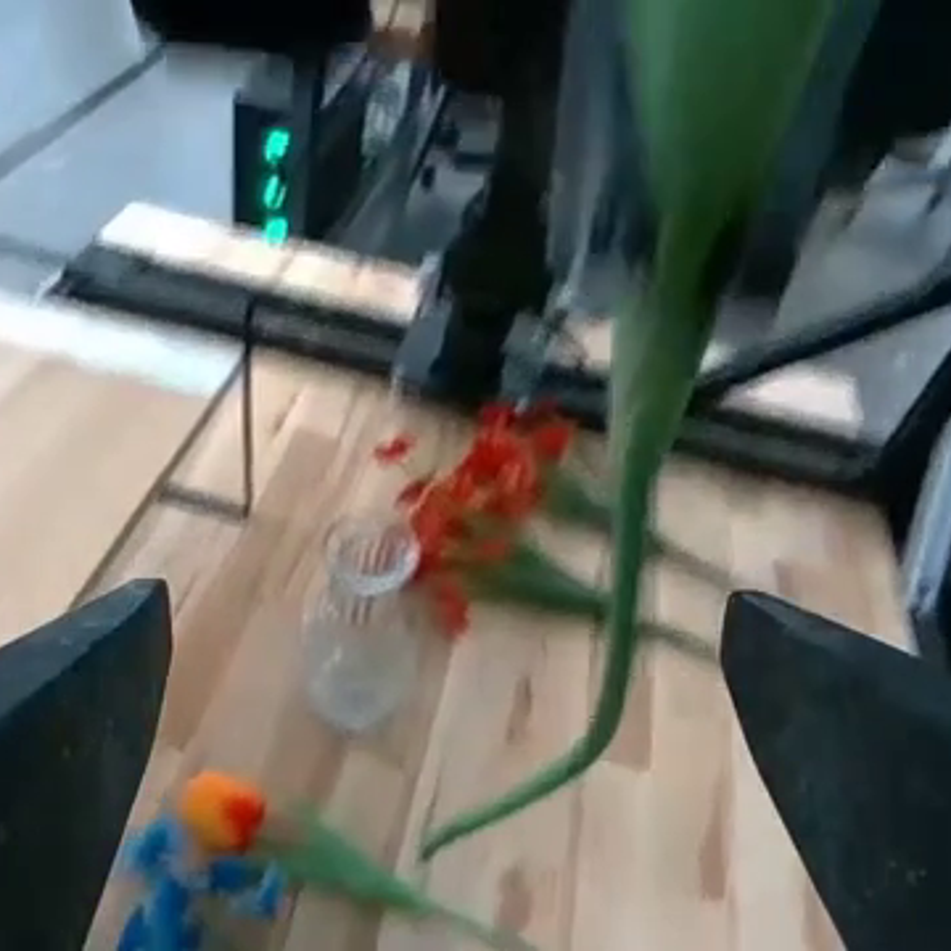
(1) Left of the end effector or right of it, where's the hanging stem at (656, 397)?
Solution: right
